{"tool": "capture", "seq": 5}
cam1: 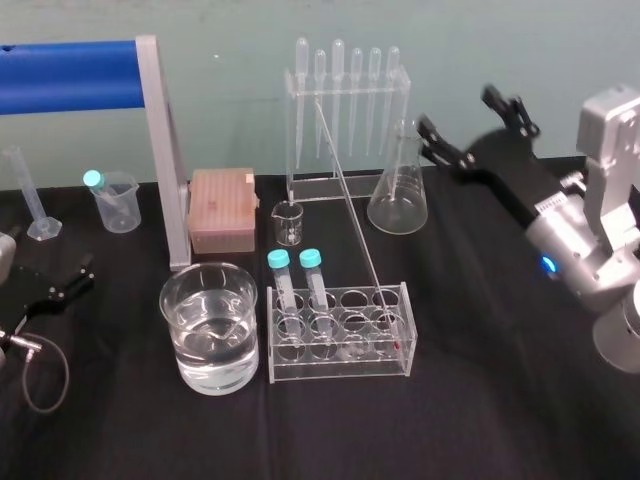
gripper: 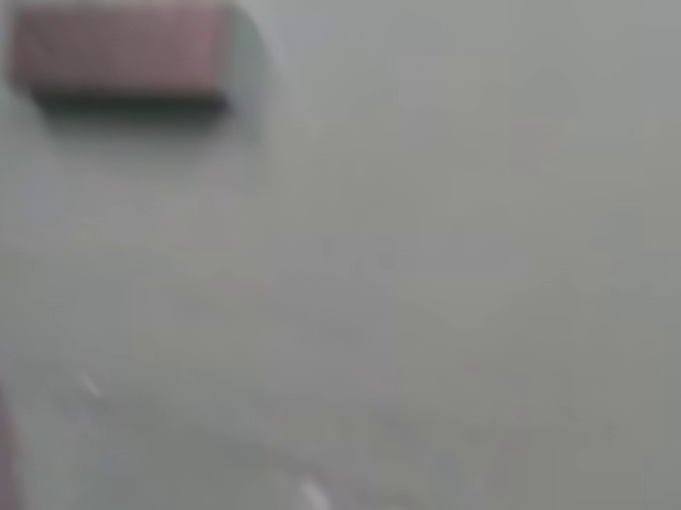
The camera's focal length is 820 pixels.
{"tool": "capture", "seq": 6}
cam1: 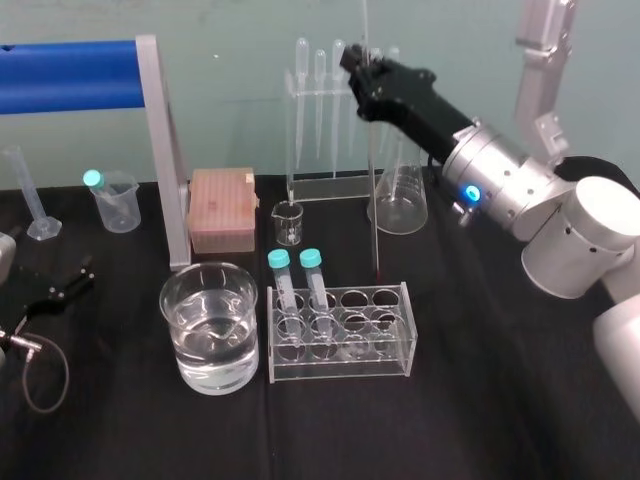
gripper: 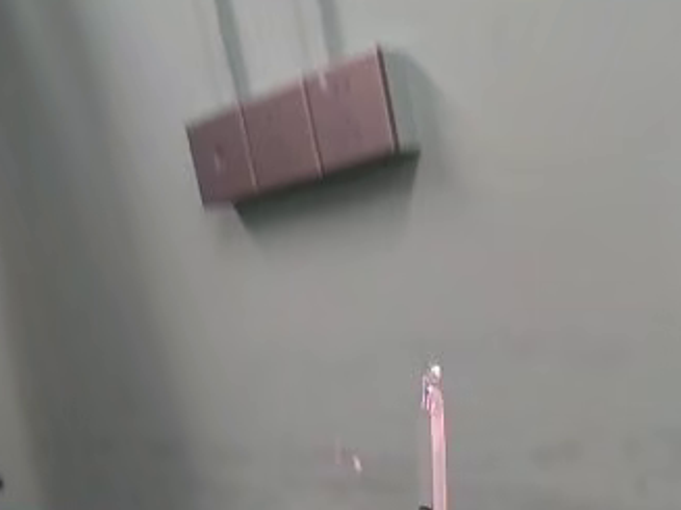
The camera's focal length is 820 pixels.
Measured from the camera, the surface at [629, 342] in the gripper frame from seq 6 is 628 mm away.
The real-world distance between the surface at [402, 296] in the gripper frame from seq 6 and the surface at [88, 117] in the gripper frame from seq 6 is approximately 516 mm.
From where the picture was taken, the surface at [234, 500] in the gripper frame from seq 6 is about 974 mm away.
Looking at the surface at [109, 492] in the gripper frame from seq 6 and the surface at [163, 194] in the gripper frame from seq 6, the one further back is the surface at [109, 492] in the gripper frame from seq 6.
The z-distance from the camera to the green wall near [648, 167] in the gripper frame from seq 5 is 635 mm.
